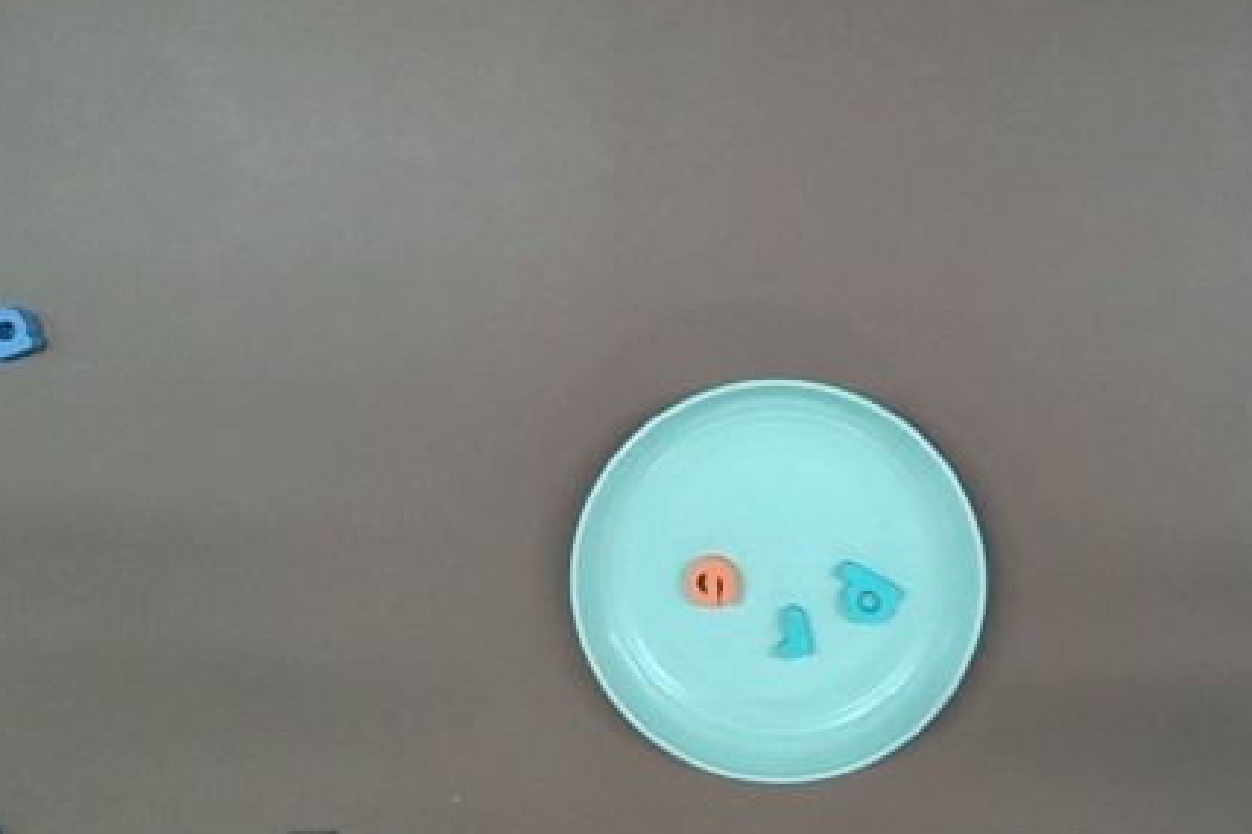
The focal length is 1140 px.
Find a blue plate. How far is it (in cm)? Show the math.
Location: (817, 671)
Opposite edges: (571, 582), (984, 582)
Apparent size = 984 − 571 = 413 px
Real size ≈ 19.9 cm
Distance from the camera = focal length × real size / apparent size = 1140 × 19.9 / 413 = 54.9 cm
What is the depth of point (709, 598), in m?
0.56
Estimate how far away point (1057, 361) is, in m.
0.55
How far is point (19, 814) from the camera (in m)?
0.61
